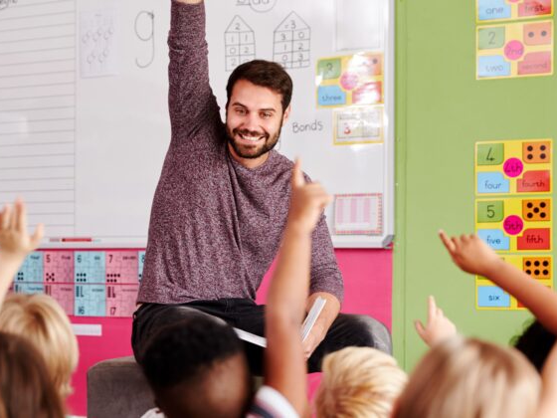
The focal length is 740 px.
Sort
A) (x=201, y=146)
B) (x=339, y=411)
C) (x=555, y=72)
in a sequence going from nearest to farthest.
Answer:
(x=339, y=411) < (x=201, y=146) < (x=555, y=72)

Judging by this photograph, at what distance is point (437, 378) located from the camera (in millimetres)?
848

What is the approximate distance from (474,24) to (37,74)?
185 cm

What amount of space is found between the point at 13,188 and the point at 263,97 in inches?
62.6

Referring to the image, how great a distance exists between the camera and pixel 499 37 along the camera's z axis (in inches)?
102

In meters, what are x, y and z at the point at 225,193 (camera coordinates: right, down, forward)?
(-0.15, -0.04, 2.13)

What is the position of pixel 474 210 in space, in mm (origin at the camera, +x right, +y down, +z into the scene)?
(693, 5, 2599)

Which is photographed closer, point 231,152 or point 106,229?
point 231,152

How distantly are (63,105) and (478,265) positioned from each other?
2349 mm

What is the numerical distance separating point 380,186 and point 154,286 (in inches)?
39.7

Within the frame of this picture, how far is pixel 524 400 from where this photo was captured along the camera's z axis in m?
0.85

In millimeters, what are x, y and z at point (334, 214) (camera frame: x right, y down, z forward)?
(209, 20, 2731)

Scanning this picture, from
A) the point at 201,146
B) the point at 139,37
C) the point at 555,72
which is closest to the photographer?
the point at 201,146

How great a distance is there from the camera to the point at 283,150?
9.16 ft

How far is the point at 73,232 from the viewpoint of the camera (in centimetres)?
312

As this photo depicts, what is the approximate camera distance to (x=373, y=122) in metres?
2.69

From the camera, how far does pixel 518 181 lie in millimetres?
2548

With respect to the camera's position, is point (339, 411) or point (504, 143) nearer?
point (339, 411)

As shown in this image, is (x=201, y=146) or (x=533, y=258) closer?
(x=201, y=146)

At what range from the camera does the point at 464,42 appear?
2634 mm

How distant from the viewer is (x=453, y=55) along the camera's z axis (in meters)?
2.65

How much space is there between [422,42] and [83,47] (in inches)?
56.5

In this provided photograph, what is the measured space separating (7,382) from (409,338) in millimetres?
1924
